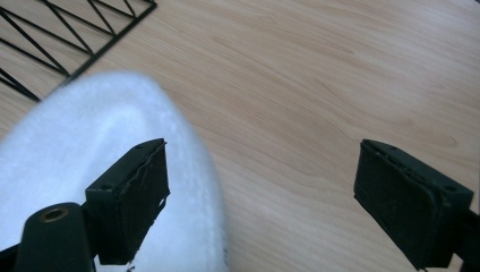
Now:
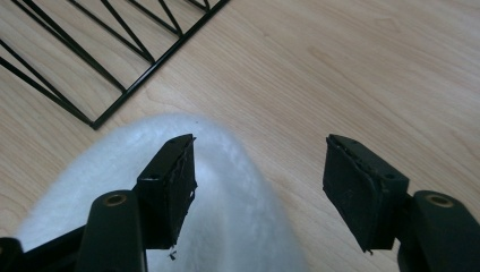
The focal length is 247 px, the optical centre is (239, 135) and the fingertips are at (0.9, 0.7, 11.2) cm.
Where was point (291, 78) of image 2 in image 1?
[201, 57]
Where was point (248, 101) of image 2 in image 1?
[169, 75]
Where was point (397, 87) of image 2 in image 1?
[278, 56]
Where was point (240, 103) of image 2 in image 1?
[163, 77]
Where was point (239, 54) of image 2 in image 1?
[161, 45]
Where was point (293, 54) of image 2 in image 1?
[202, 42]
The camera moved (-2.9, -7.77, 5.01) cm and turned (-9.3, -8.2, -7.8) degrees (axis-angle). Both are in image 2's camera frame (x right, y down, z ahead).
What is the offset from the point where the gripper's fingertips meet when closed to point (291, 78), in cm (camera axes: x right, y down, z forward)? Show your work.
Same point in image 1: (201, 57)
Lens distortion: small
With the camera's turn undone = (201, 57) rotated by (9.3, 8.2, 7.8) degrees = (250, 9)
Shift in y = 9 - 78 = -69 px
Pixels from centre = 9 - 135 = -126 px
Depth = (focal length × move down - pixels from centre × move ahead) / shift = (247 × (-7.77) - (-126) × 5.01) / (-69) = (-1919.19 - (-631.26)) / (-69) = -1287.93 / (-69) = 18.7 cm
Right of the camera = (x - centre x) × depth / focal length = (291 - 239) × 18.7 / 247 = 3.9 cm
Down from the camera = (y - centre y) × depth / focal length = (78 - 135) × 18.7 / 247 = -4.3 cm
From the fingertips = (right, down, depth) - fingertips = (3.9, -4.3, 18.7) - (0.9, 0.7, 11.2) = (3.0, -5.0, 7.5) cm
Would closing now pinch that exact spot? no
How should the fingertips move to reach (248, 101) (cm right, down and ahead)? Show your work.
Same point in image 1: (169, 75)
Lens distortion: small
With the camera's turn undone = (169, 75) rotated by (9.3, 8.2, 7.8) degrees = (215, 26)
Shift in y = 26 - 101 = -75 px
Pixels from centre = 26 - 135 = -109 px
Depth = (focal length × move down - pixels from centre × move ahead) / shift = (247 × (-7.77) - (-109) × 5.01) / (-75) = (-1919.19 - (-546.09)) / (-75) = -1373.1 / (-75) = 18.3 cm
Right of the camera = (x - centre x) × depth / focal length = (248 - 239) × 18.3 / 247 = 0.7 cm
Down from the camera = (y - centre y) × depth / focal length = (101 - 135) × 18.3 / 247 = -2.5 cm
From the fingertips = (right, down, depth) - fingertips = (0.7, -2.5, 18.3) - (0.9, 0.7, 11.2) = (-0.2, -3.2, 7.1) cm
Would closing now pinch that exact spot? no
